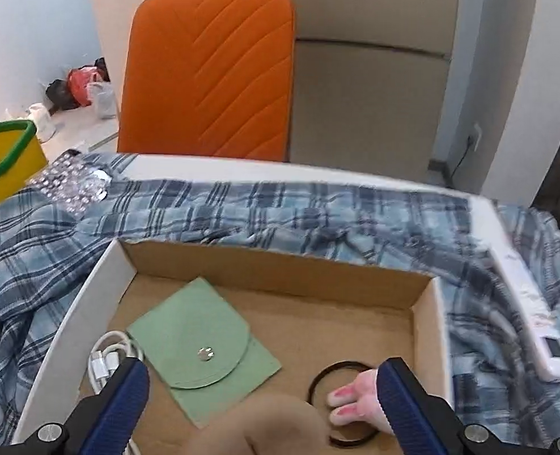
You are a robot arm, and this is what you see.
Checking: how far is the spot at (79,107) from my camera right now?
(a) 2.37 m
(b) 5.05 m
a
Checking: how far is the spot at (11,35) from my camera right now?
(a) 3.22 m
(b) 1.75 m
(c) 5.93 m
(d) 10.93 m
b
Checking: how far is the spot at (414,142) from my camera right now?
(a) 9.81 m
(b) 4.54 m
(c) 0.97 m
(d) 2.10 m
c
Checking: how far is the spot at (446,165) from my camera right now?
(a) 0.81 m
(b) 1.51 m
b
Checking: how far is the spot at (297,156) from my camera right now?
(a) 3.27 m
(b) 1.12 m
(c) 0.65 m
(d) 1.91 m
b
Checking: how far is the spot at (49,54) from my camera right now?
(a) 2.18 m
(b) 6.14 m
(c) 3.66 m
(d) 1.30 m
a
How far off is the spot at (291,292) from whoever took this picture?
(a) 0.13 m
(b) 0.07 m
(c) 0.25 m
c
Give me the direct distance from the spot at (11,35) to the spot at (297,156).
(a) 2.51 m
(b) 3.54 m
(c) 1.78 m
a
